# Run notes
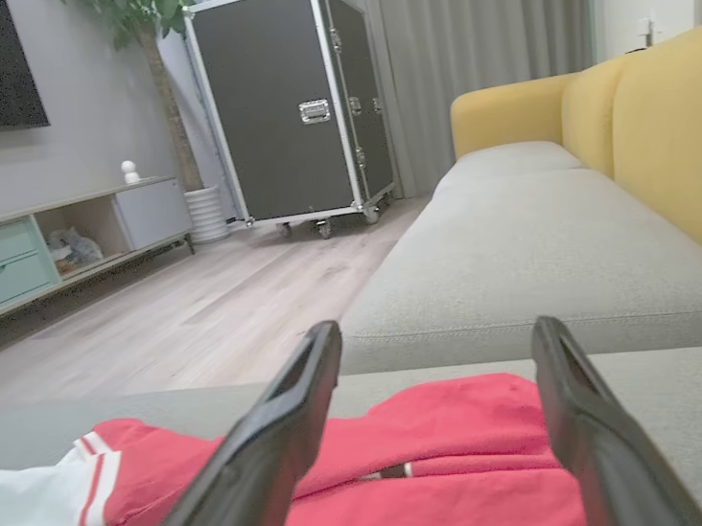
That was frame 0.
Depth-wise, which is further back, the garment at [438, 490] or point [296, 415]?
The garment at [438, 490].
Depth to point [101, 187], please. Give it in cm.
303.0 centimetres.
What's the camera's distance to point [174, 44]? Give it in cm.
371.0 centimetres.
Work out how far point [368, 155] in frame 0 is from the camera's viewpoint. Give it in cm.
293.6 centimetres.
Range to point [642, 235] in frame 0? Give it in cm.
68.7 centimetres.
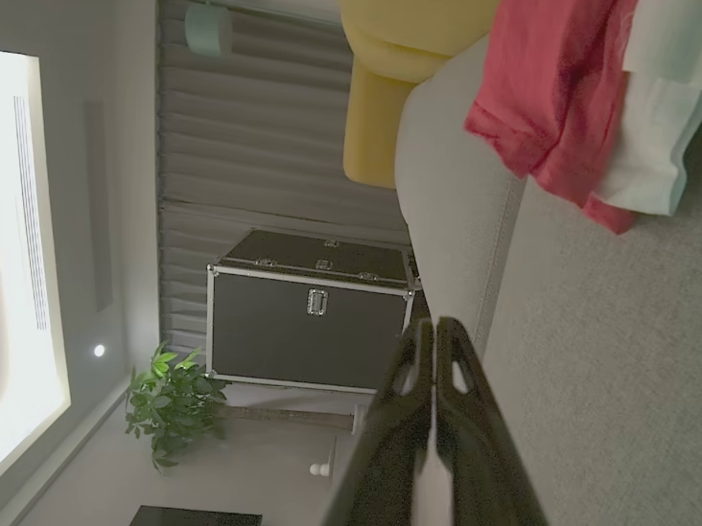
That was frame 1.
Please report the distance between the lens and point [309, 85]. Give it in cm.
355.9 centimetres.
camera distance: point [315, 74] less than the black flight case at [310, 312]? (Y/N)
N.
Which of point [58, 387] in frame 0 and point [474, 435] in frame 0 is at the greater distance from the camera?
Point [58, 387] in frame 0.
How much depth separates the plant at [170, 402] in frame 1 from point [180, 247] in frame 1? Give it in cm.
68.9 centimetres.
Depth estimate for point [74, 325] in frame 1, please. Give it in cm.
353.8 centimetres.
